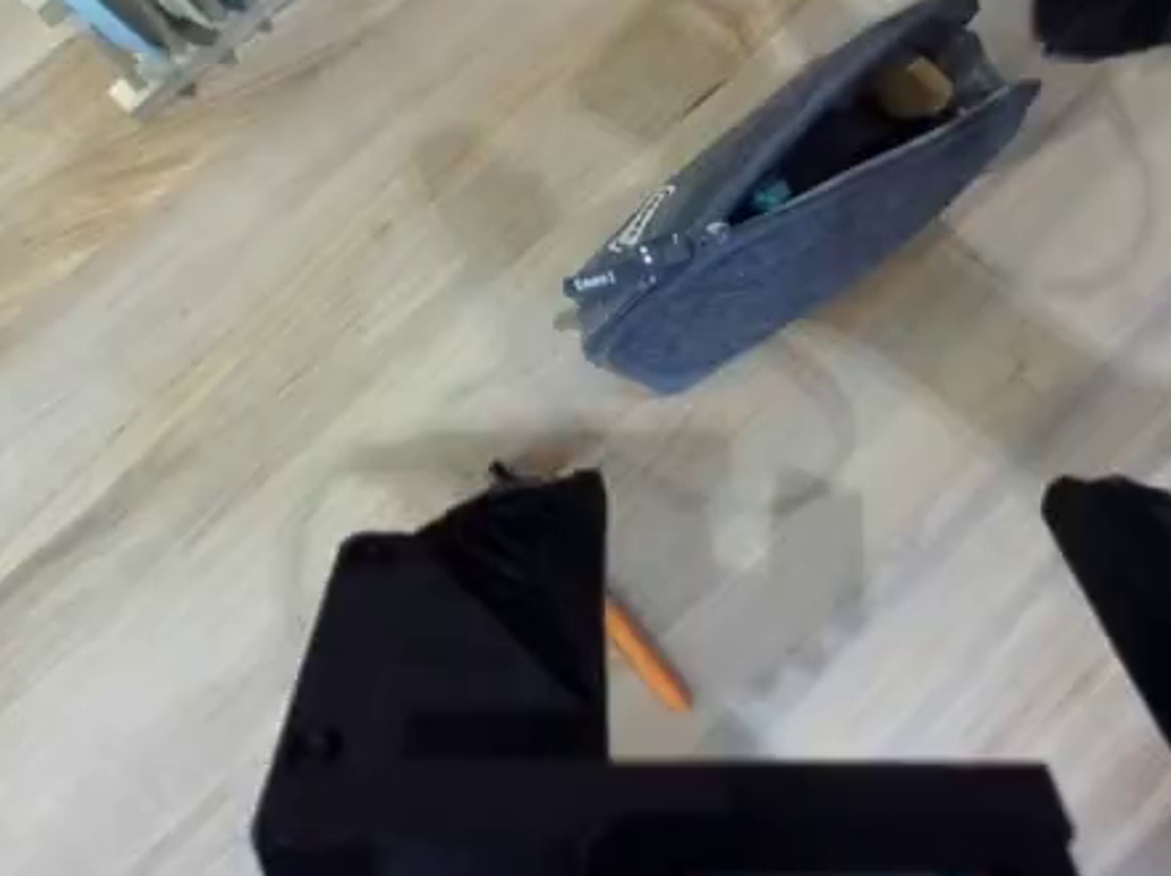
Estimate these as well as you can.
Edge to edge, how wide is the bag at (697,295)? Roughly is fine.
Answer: About 9 centimeters.
